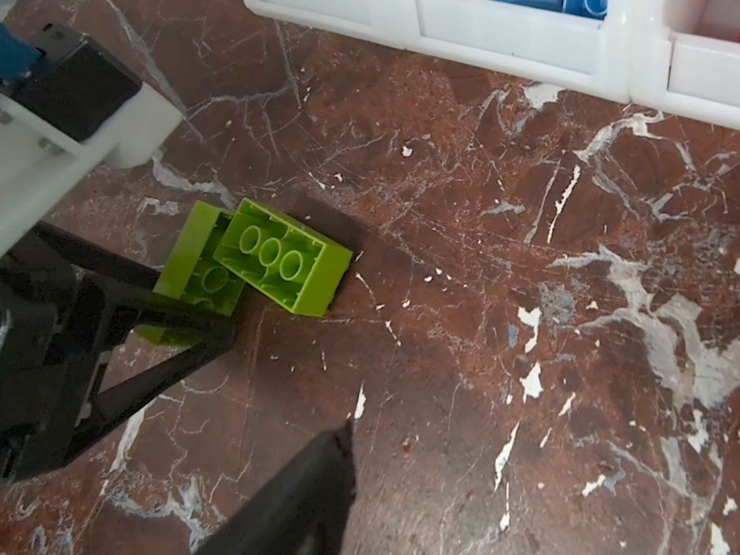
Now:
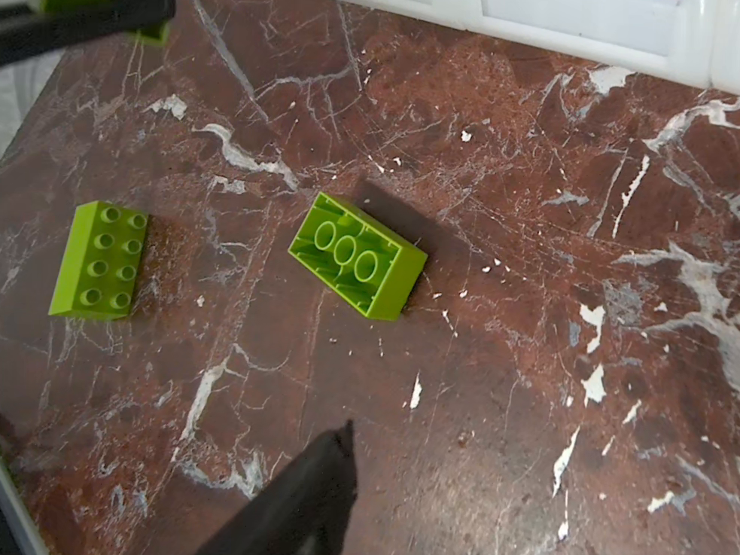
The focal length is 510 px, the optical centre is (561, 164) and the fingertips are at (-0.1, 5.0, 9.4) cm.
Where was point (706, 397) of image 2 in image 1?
[633, 386]
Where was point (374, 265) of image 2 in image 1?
[299, 264]
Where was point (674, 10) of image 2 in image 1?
[595, 32]
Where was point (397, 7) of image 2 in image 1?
[335, 27]
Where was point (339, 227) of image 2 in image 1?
[264, 230]
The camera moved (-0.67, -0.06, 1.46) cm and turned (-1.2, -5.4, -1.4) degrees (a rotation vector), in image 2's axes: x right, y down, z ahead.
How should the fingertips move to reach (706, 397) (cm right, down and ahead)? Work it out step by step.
In image 1: (633, 386)
Lens distortion: small
Corrected for the turn = (633, 386) rotated by (1.2, 5.4, 1.4) degrees = (677, 379)
Parallax in x = 677 - 706 = -29 px
Pixels from centre = 677 - 561 = 116 px
Depth = (focal length * move right - pixels from centre * move ahead) / parallax = (510 * (-0.67) - 116 * 1.46) / (-29) = (-341.7 - 169.36) / (-29) = -511.06 / (-29) = 17.6 cm
Right of the camera: about 5.0 cm
Down from the camera: about 7.5 cm
From the fingertips = (right, down, depth) - fingertips = (5.0, 7.5, 17.6) - (-0.1, 5.0, 9.4) = (5.1, 2.5, 8.2) cm
Between the fingers? no
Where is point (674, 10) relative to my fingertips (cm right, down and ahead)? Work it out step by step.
In image 1: (595, 32)
Lens distortion: small
Corrected for the turn = (595, 32) rotated by (1.2, 5.4, 1.4) degrees = (647, 20)
Parallax in x = 647 - 674 = -27 px
Pixels from centre = 647 - 561 = 86 px
Depth = (focal length * move right - pixels from centre * move ahead) / parallax = (510 * (-0.67) - 86 * 1.46) / (-27) = (-341.7 - 125.56) / (-27) = -467.26 / (-27) = 17.3 cm
Right of the camera: about 3.8 cm
Down from the camera: about -4.9 cm
From the fingertips = (right, down, depth) - fingertips = (3.8, -4.9, 17.3) - (-0.1, 5.0, 9.4) = (3.9, -9.9, 7.9) cm
Between the fingers? no
